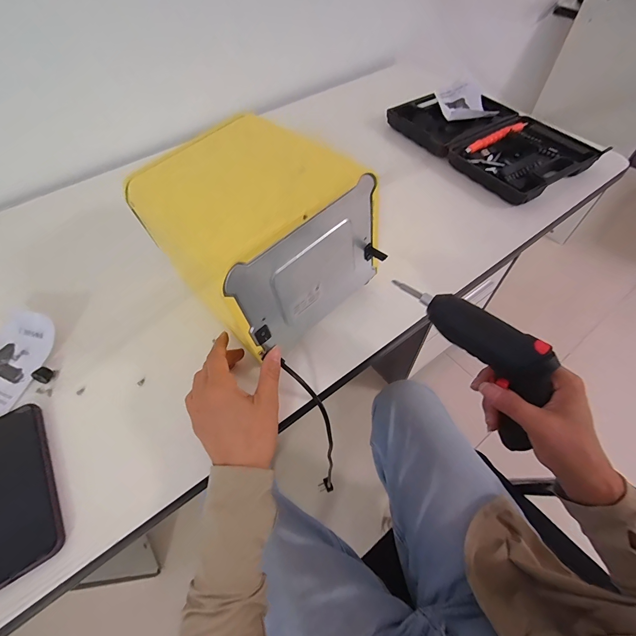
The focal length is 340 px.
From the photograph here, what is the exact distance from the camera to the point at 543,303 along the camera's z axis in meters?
1.844

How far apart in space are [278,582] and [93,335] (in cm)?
40.7

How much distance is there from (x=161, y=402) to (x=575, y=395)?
412 mm

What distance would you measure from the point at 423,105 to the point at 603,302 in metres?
1.643

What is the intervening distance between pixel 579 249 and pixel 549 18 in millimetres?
972

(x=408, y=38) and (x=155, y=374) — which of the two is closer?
(x=155, y=374)

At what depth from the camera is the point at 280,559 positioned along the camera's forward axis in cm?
47.6

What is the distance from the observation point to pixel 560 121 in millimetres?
1882

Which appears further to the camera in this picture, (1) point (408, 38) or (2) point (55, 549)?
(1) point (408, 38)

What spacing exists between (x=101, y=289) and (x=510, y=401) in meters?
0.501

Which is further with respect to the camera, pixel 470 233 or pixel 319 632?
pixel 470 233

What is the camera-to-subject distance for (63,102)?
28.36 inches

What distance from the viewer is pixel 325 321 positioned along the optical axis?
1.424 feet

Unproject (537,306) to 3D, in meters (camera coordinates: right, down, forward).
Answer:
(1.211, -0.066, 1.869)

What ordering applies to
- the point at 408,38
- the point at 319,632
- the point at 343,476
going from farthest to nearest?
the point at 408,38, the point at 343,476, the point at 319,632

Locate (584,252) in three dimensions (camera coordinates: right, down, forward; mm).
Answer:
(1283, -313, 1635)

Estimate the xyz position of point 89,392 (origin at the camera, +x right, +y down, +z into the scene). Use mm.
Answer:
(-263, 86, 391)

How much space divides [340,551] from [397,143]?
0.743 meters

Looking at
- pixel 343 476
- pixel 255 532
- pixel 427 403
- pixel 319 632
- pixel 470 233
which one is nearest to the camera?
pixel 255 532

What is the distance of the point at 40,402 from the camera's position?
0.380 m

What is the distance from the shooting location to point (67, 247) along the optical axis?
54.9cm

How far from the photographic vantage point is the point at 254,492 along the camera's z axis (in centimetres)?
29.4

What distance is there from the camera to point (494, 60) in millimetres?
1606
